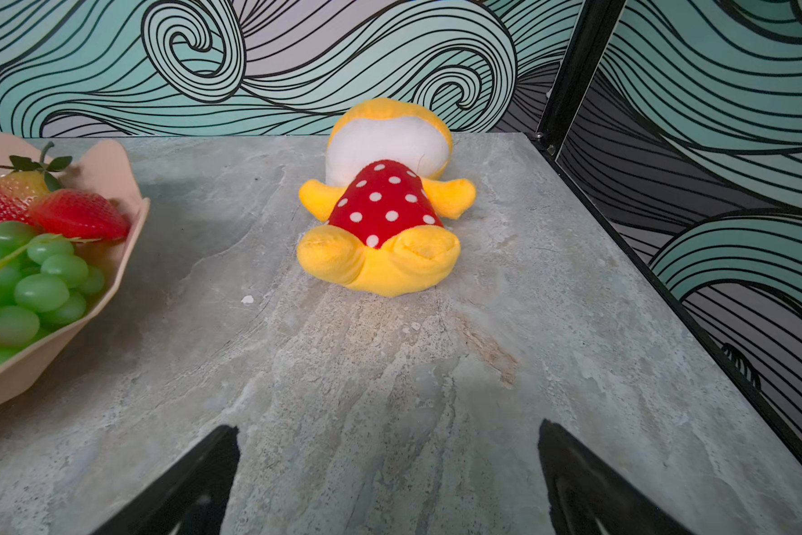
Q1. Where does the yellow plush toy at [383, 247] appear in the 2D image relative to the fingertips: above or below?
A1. above

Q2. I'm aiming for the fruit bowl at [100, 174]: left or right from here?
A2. left

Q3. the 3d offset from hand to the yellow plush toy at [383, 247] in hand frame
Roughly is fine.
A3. right 0.00 m, then up 0.01 m, then forward 0.11 m

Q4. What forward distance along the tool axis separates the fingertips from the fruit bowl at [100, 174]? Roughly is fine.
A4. 0.16 m

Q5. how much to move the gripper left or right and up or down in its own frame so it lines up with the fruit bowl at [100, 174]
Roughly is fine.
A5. left 0.20 m, then up 0.04 m

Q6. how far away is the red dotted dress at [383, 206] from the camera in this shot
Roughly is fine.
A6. 0.20 m

